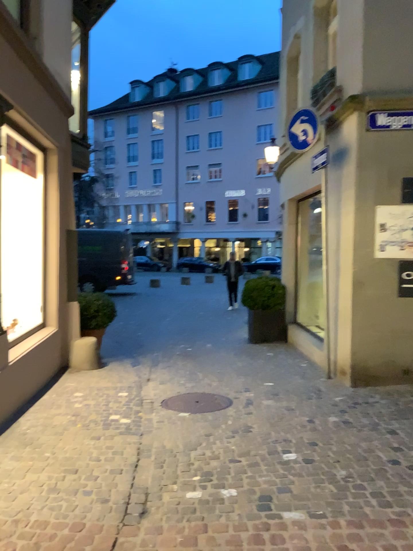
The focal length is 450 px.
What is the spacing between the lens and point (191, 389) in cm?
497

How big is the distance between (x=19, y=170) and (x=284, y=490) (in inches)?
151

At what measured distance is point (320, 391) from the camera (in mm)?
4730

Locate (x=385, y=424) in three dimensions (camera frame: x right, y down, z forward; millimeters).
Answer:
(1490, 1283, 3770)

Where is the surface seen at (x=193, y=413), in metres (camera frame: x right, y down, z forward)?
(-0.11, 1.34, 4.22)

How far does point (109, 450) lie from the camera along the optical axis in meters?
3.39

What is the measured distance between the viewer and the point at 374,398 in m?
4.48

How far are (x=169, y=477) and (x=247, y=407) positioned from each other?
1.56 m

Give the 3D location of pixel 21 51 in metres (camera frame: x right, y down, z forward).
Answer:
(-1.60, -1.89, 3.95)

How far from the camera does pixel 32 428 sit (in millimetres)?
3789

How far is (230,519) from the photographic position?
7.98 ft

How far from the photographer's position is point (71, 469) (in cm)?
303

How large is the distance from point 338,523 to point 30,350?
3308mm

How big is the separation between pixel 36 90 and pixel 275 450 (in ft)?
13.3

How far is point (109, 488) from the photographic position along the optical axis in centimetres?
278

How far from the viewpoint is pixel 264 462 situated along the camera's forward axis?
3.08m
